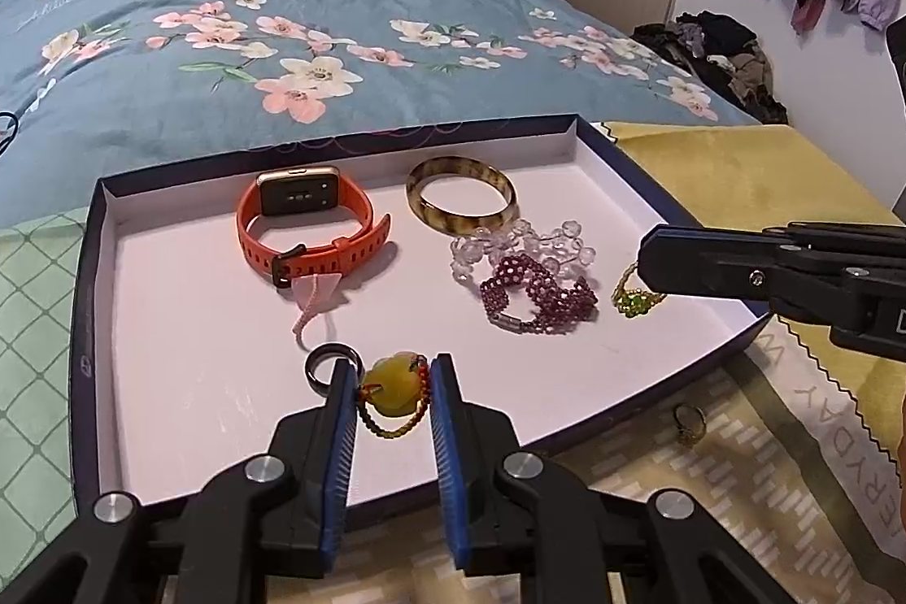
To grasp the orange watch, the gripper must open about 67 mm.
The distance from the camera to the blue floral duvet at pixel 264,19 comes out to 706 mm.
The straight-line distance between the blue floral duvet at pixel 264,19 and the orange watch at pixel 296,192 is 579 mm.
